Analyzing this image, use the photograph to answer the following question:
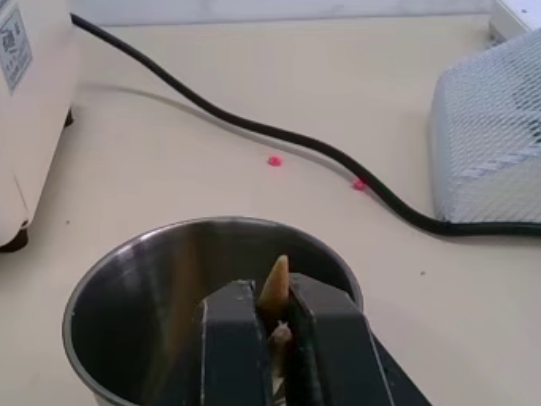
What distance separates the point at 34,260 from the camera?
287 millimetres

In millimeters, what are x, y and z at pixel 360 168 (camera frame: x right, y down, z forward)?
(45, -17, 327)

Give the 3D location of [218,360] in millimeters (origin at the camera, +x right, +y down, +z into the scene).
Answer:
(-6, 18, 69)

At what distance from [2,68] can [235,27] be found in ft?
0.964

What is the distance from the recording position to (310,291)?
8.8 centimetres

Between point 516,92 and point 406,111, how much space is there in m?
0.093

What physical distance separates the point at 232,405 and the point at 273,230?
0.106 metres

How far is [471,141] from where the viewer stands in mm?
294

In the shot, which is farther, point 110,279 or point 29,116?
point 29,116

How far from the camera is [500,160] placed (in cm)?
27.2

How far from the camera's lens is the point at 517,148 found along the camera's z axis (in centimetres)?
27.3

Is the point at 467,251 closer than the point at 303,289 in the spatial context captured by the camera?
No

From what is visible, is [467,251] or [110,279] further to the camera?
[467,251]

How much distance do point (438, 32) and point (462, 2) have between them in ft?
0.133

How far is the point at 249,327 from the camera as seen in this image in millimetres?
76

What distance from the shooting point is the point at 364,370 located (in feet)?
0.226

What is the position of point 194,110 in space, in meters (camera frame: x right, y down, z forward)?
(-0.049, -0.058, 0.400)

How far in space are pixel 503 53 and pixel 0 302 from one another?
27.4 centimetres

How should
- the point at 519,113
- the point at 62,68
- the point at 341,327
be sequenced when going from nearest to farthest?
the point at 341,327 < the point at 519,113 < the point at 62,68

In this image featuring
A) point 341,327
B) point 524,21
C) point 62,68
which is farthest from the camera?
point 524,21

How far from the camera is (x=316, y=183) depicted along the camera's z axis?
33.4cm

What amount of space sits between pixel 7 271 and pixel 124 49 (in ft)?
0.643

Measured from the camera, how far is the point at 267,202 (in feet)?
1.064
